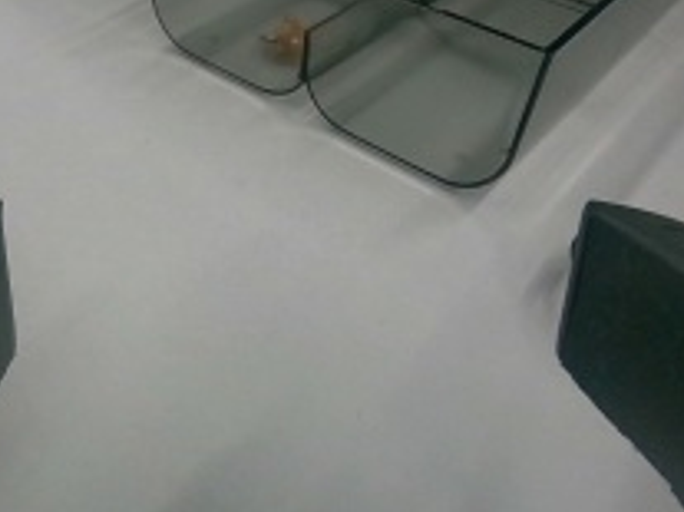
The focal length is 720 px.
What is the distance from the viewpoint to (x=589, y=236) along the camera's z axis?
0.089 metres

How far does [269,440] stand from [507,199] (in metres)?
0.093

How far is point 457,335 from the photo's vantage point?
0.157 m

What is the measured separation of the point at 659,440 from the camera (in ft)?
0.269

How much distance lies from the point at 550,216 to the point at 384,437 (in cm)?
7.9

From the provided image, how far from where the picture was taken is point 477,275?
0.170 metres

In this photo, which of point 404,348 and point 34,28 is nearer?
point 404,348

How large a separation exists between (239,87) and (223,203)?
0.170 ft

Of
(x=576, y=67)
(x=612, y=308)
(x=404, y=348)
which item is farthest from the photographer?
(x=576, y=67)

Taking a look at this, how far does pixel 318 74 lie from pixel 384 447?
0.337 ft

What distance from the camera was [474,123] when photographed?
172 millimetres

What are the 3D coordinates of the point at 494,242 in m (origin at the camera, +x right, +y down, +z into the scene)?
(0.035, -0.003, 0.178)

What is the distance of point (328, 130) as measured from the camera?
20.4 cm

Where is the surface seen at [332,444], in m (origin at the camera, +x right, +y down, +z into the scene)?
(-0.002, 0.035, 0.135)

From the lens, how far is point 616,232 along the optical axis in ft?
0.280

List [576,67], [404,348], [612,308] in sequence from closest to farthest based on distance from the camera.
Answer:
[612,308] → [404,348] → [576,67]

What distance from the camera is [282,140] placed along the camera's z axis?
0.199m

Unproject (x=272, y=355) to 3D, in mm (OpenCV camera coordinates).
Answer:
(-15, 20, 148)

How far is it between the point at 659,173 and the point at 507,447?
102mm

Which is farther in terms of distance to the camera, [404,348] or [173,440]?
[404,348]

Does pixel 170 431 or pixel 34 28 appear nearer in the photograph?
pixel 170 431

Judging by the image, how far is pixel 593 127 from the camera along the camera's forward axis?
218 millimetres
